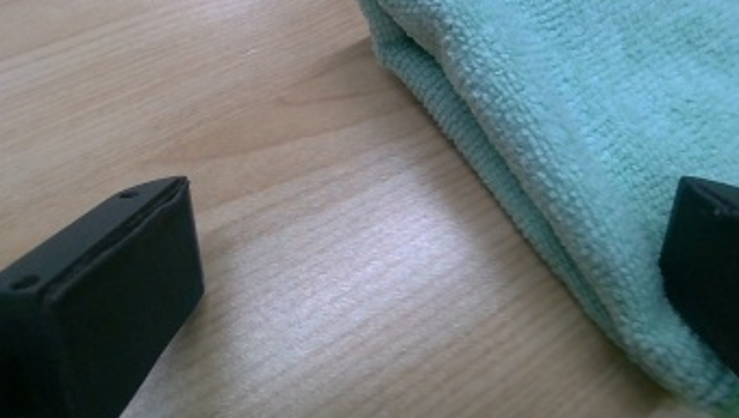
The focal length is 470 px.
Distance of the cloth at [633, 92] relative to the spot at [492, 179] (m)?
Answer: about 0.034 m
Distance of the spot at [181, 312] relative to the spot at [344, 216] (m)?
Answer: about 0.039 m
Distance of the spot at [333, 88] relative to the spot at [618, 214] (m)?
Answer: about 0.073 m
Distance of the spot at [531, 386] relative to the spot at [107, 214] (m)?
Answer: about 0.082 m
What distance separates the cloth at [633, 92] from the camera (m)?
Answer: about 0.094 m
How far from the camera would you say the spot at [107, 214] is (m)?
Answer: about 0.072 m
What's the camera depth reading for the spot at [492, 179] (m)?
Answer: about 0.107 m
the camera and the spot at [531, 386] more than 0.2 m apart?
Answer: no
